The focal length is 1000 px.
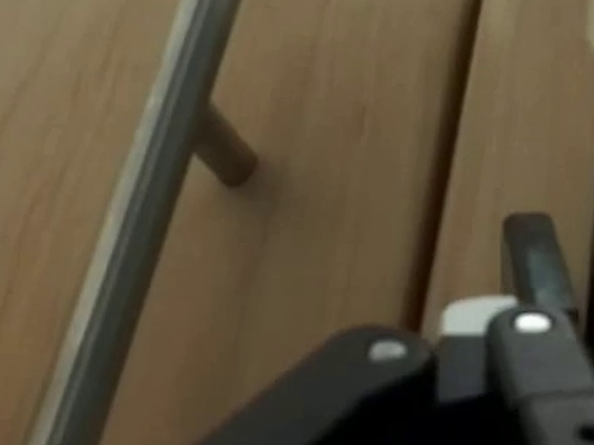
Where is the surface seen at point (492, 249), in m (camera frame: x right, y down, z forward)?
(0.037, 0.005, 0.188)

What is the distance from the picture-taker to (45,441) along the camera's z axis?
16.8 centimetres

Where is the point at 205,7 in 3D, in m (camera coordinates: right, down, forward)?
(-0.018, -0.043, 0.204)

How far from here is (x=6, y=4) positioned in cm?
28.2

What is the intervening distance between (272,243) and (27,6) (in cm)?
11.4

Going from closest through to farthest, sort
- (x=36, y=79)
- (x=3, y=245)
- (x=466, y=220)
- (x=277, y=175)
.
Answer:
(x=466, y=220) → (x=277, y=175) → (x=3, y=245) → (x=36, y=79)

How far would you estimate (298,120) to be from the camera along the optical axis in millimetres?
221

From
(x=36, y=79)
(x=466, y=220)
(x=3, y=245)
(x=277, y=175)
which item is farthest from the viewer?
(x=36, y=79)

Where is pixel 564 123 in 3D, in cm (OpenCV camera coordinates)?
(5.3, -2.0, 19.3)

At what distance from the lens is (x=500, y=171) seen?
0.195m

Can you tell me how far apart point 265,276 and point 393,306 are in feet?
0.096

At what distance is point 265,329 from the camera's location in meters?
0.199

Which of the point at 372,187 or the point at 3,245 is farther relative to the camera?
the point at 3,245

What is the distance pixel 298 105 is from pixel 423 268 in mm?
52

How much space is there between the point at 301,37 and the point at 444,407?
0.438 ft

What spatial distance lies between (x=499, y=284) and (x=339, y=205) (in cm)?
3.9

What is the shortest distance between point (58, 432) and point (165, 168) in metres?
0.050

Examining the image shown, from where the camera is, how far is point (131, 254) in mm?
182

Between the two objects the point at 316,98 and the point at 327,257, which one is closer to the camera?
the point at 327,257

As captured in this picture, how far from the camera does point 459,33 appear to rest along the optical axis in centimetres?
21.5

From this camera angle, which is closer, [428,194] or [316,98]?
[428,194]

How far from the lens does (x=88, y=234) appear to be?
9.09 inches

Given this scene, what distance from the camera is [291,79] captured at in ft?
0.746
